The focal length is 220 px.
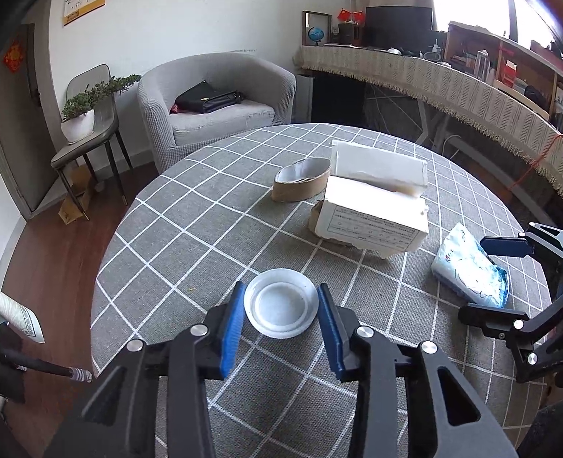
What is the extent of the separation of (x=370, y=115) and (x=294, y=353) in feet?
5.721

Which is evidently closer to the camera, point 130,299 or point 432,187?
point 130,299

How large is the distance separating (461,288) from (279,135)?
0.918 ft

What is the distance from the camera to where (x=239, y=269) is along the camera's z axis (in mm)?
142

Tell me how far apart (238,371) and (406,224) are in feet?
0.425

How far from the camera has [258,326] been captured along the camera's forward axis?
0.355 feet

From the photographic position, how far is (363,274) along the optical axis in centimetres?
13.9

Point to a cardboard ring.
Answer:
[300,180]

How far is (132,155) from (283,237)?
5.130 ft

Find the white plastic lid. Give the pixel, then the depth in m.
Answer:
[281,303], 0.117 m

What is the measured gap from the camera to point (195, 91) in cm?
100.2

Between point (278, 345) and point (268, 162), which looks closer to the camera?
point (278, 345)

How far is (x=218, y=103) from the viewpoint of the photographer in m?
0.933

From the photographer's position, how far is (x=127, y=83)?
2.622 ft

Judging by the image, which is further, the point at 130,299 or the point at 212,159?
the point at 212,159

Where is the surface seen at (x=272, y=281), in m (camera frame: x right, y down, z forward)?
(-0.005, 0.029, 0.123)

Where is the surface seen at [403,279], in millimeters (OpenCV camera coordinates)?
(84, 35, 134)

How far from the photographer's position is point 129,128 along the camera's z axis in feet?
3.575

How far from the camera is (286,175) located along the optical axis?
0.194 metres
